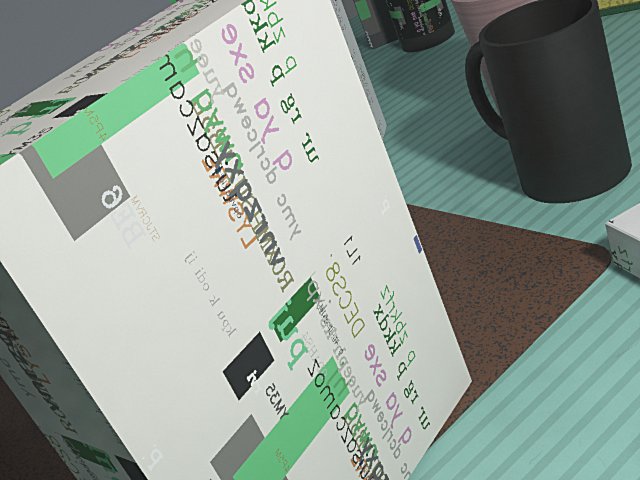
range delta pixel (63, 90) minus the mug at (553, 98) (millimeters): -199
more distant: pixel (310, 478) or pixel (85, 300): pixel (310, 478)
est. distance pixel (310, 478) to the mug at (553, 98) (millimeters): 264
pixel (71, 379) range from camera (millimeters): 233
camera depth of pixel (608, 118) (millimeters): 470
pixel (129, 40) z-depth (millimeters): 288
